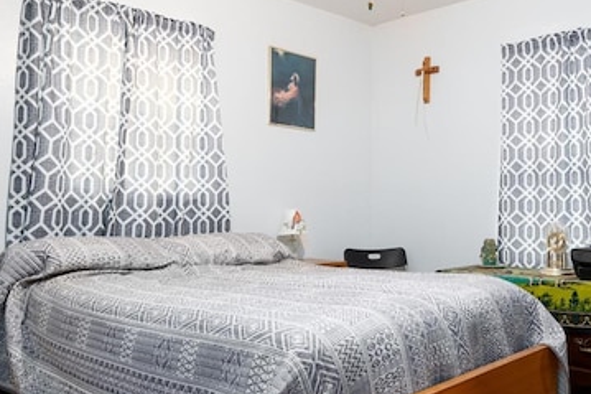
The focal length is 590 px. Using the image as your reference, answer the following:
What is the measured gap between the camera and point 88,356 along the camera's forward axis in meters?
1.95

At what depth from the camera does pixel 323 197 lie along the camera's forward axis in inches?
175

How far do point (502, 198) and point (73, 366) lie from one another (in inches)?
111

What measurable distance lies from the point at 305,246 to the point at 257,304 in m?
2.50

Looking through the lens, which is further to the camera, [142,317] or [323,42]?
[323,42]

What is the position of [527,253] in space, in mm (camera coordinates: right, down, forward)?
(1505, 363, 3642)

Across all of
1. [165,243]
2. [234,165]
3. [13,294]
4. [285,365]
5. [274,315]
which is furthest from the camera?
[234,165]

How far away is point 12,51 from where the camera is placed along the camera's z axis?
311 centimetres

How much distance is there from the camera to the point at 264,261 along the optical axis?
3276 millimetres

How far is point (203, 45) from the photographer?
3.75 meters

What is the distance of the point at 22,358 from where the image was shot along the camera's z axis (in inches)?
92.5

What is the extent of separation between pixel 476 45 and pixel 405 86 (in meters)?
0.67

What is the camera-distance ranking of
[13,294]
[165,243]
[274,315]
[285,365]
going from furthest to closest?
[165,243] > [13,294] > [274,315] > [285,365]

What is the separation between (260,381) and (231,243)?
1.91 m

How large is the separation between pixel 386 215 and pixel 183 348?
324 cm

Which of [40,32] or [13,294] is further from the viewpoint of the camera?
[40,32]

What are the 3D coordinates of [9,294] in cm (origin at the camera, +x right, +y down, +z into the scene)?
(-115, 40, 254)

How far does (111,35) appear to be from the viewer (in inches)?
133

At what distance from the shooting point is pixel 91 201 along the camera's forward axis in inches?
128

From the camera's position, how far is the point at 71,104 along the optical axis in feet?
10.6

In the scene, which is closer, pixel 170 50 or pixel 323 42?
pixel 170 50

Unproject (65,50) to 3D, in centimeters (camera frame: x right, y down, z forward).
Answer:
(-117, -75, 322)

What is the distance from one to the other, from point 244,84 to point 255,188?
0.69m
